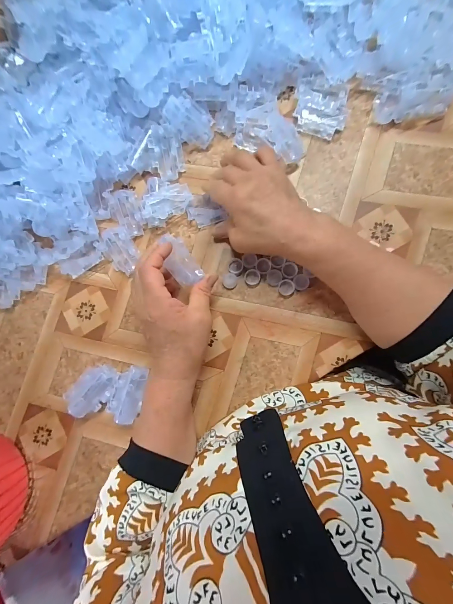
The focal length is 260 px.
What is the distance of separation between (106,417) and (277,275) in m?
0.301

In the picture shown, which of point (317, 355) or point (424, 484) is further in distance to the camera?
point (317, 355)

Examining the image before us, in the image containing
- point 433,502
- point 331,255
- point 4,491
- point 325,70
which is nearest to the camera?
point 433,502

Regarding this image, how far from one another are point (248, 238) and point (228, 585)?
0.277m

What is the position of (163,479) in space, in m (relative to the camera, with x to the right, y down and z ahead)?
(-0.064, 0.181, 0.267)

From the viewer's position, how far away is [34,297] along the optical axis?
381mm

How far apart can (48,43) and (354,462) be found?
0.548 m

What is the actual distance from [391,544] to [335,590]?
1.49 inches

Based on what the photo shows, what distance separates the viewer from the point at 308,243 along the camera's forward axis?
0.899ft

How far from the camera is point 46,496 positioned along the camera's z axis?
1.160 ft

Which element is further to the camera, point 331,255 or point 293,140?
point 293,140

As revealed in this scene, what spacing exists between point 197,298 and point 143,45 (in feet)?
1.068

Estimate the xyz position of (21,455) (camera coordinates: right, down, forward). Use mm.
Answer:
(-278, 208, 356)

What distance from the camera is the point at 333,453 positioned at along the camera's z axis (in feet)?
0.642

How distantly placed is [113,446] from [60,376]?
0.120m

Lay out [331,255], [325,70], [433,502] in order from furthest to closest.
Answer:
[325,70]
[331,255]
[433,502]

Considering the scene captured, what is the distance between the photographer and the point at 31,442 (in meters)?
0.364

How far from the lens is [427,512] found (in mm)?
151

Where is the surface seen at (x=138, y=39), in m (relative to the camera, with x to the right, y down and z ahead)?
(-0.108, -0.324, 0.323)

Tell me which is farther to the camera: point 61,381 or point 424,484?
point 61,381

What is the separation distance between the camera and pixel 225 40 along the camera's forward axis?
322 millimetres

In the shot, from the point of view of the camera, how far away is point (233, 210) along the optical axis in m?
0.288

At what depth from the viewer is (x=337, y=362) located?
0.327 meters
